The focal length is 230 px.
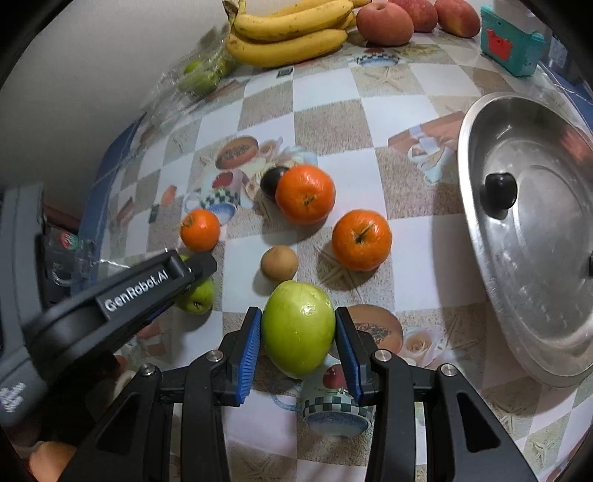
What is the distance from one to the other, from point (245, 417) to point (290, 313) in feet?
0.40

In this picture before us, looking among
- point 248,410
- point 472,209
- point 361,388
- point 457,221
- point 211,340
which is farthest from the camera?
point 211,340

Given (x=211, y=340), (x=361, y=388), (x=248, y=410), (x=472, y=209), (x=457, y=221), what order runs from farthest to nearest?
(x=211, y=340) → (x=248, y=410) → (x=457, y=221) → (x=472, y=209) → (x=361, y=388)

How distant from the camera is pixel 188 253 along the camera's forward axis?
0.681 feet

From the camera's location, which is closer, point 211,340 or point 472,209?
point 472,209

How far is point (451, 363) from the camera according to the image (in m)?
0.11

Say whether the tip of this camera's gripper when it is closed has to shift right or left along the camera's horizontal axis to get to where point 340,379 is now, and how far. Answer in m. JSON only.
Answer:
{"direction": "right", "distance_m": 0.029}

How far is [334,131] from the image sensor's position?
17.3 cm

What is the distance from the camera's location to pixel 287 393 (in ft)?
0.47

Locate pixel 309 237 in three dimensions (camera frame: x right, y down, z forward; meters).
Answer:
(0.010, -0.013, 0.164)

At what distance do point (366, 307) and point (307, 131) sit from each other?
0.509 feet

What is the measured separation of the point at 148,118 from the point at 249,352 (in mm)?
543

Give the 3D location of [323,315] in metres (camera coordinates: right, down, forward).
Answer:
(0.013, 0.029, 0.104)

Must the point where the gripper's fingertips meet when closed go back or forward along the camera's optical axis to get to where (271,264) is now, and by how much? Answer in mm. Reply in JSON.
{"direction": "forward", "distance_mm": 22}

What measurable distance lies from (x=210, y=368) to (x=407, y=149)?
0.18m

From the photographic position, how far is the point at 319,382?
13.7cm

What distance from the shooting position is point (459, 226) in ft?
0.41

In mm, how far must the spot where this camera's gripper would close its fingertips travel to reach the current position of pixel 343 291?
38

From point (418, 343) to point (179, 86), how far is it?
42.8cm

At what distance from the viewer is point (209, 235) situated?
177 mm

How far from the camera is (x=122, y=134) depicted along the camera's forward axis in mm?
431

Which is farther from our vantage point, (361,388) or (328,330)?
(328,330)

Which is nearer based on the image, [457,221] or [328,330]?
[328,330]

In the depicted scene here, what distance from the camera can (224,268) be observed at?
0.610ft

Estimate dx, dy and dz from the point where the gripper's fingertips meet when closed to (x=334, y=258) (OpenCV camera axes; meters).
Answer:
(0.026, -0.034, 0.025)

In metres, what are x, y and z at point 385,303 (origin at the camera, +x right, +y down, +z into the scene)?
(0.057, 0.031, 0.135)

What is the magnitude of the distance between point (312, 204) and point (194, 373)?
112mm
